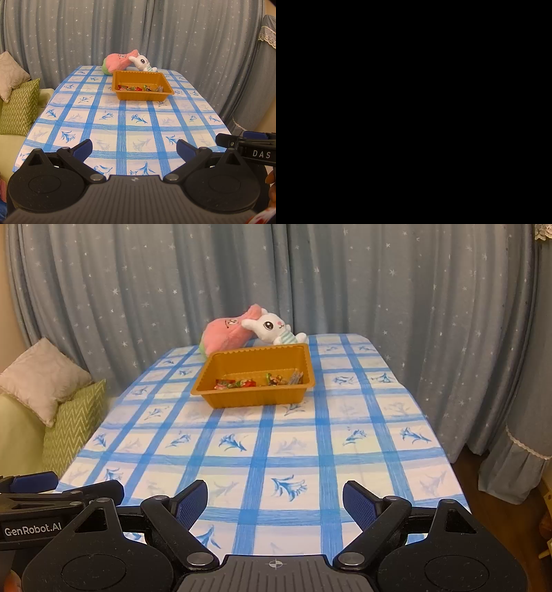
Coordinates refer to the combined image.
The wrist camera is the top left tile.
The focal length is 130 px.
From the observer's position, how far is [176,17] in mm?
782

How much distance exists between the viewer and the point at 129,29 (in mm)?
783

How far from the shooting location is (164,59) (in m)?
0.982

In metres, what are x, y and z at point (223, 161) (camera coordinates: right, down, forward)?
(0.057, 0.034, 0.063)

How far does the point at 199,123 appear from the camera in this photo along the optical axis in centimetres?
47.9

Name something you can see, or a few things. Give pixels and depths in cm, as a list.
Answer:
- orange tray (120,96): 54.4 cm
- pink plush (117,62): 71.5 cm
- white rabbit plush (143,64): 71.7 cm
- blue-checked cloth (120,124): 44.4 cm

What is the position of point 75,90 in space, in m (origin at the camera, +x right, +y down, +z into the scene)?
(-0.297, -0.093, 0.592)

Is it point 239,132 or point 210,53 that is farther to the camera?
point 239,132

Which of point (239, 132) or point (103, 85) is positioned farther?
point (239, 132)

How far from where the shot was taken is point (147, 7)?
70.3cm

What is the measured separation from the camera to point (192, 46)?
902mm

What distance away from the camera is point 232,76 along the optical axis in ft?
3.283

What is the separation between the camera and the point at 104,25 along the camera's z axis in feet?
2.567

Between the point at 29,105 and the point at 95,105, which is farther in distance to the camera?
the point at 29,105

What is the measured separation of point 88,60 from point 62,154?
99.3cm

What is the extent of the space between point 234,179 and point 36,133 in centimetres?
49.9

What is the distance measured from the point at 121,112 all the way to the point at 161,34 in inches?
26.98

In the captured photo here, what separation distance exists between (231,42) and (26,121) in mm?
1853
